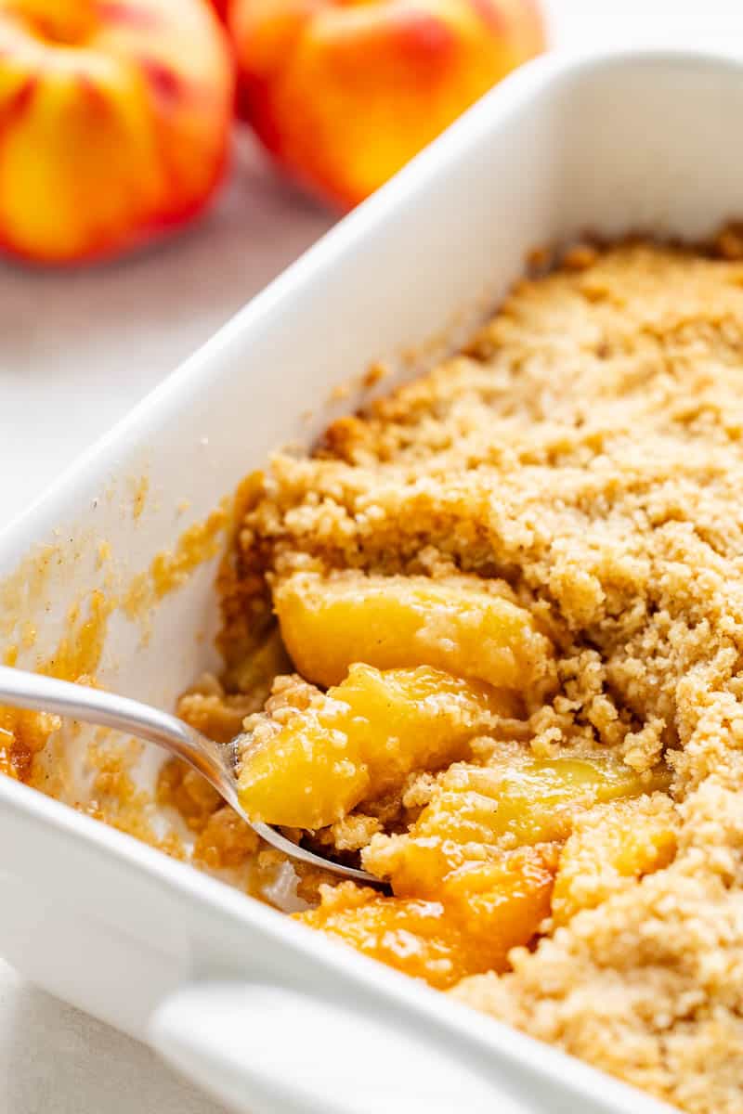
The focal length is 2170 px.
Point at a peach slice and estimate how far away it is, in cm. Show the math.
Pixel: (361, 743)
Edge pixels: (241, 792), (508, 694)
Span in pixels = √((508 - 241)² + (792 - 694)²) = 284 px
Physical span ≈ 5.2 cm
Depth = focal length · physical span / span in pixels = 2170 · 5.2 / 284 = 39.7 cm
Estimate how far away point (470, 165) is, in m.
0.477
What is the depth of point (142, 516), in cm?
41.3
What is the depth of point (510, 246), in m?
0.501
